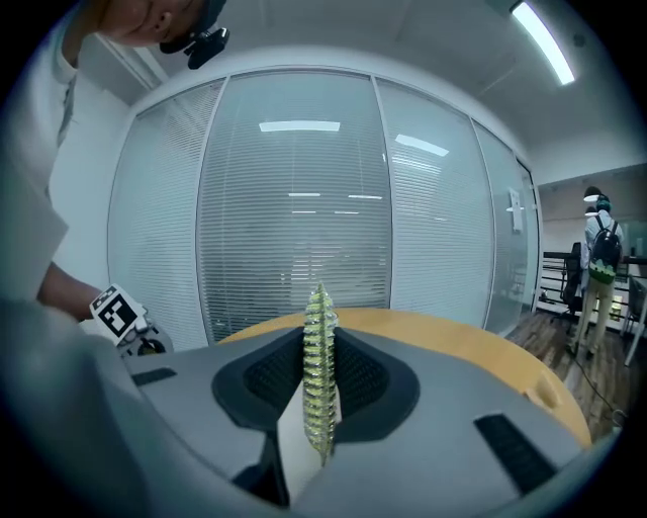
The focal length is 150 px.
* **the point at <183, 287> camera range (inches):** 27.8
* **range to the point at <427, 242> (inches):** 32.1
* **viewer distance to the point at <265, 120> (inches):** 27.6
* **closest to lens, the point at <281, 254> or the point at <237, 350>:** point at <237, 350>
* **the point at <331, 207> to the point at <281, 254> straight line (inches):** 13.7
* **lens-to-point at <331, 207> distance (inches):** 30.1
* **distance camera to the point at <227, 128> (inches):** 26.8
